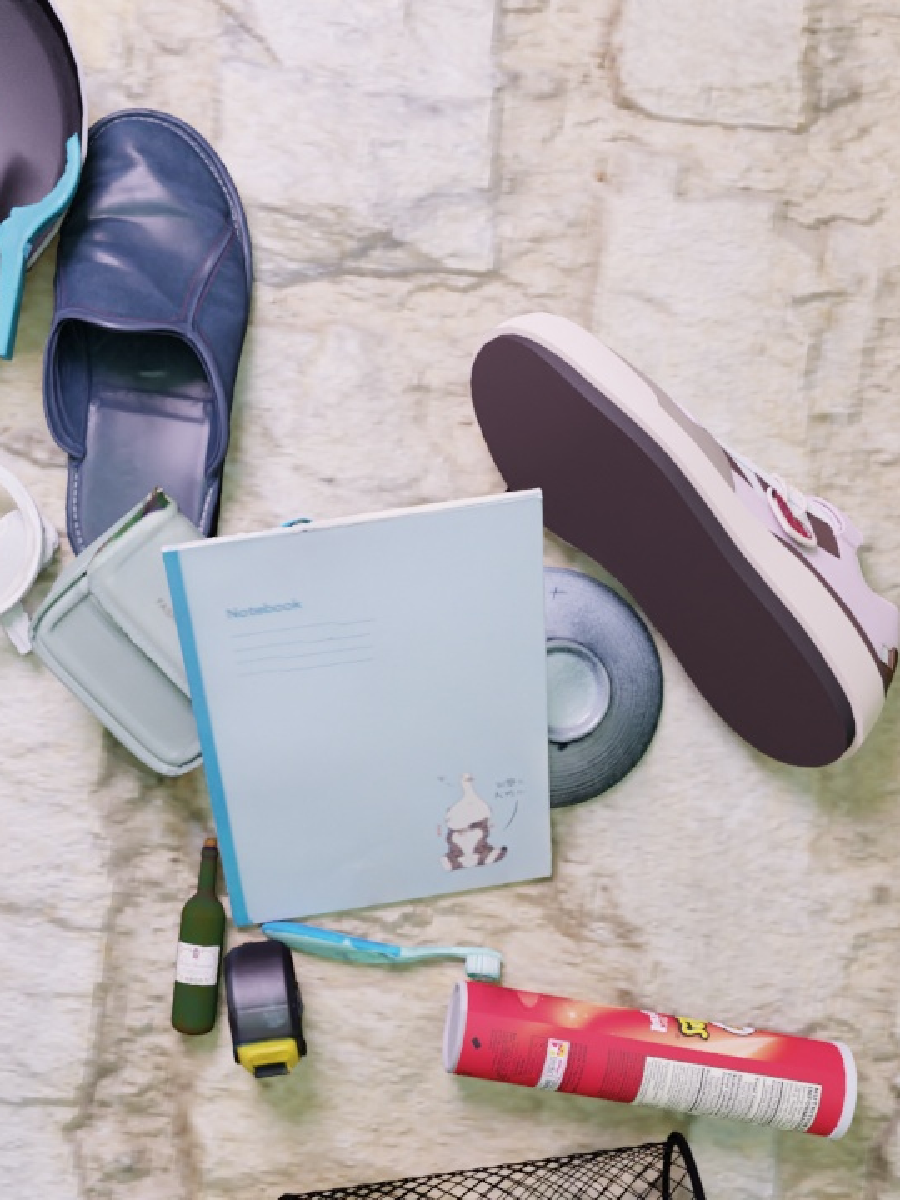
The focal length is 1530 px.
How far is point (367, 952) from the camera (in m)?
0.836
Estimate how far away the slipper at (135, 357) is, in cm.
81.5
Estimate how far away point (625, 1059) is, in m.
0.806
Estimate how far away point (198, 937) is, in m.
0.825
